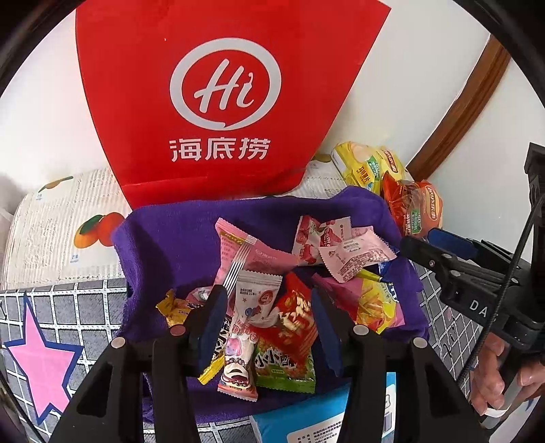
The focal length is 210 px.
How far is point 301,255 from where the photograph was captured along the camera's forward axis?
24.3 cm

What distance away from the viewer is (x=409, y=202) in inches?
10.78

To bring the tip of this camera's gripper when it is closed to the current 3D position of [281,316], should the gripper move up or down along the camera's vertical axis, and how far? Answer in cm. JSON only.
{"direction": "down", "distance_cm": 2.8}

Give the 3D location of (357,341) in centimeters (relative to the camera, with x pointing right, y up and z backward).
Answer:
(3.4, -4.0, -6.8)

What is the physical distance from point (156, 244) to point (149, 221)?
25 millimetres

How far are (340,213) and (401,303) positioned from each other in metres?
0.152

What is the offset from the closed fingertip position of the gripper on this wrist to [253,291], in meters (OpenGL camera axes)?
(-0.011, -0.006, -0.021)

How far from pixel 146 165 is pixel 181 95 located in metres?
0.083

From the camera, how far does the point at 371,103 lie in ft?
0.973

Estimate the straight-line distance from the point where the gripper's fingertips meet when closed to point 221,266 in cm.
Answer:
4.8

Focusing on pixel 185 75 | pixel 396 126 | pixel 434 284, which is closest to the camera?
pixel 185 75

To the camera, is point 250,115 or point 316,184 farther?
point 316,184

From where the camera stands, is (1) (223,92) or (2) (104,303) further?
(2) (104,303)

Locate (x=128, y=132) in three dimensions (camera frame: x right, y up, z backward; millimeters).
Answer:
(-118, 87, -131)

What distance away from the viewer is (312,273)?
0.234m

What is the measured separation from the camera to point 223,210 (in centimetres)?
21.7

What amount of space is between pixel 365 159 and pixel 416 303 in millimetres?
237

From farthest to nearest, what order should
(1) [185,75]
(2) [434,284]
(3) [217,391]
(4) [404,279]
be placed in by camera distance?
(2) [434,284]
(4) [404,279]
(3) [217,391]
(1) [185,75]

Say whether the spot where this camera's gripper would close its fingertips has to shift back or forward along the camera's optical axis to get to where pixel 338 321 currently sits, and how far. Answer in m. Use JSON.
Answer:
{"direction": "back", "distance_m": 0.048}

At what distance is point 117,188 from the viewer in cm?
23.5

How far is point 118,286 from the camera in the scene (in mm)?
178

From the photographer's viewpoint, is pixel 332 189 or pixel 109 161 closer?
pixel 109 161

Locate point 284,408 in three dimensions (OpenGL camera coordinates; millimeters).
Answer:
(13, -140, -127)

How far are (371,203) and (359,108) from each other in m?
0.190

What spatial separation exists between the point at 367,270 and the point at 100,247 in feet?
1.056

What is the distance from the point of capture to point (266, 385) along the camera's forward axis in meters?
0.151

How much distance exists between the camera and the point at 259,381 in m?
0.154
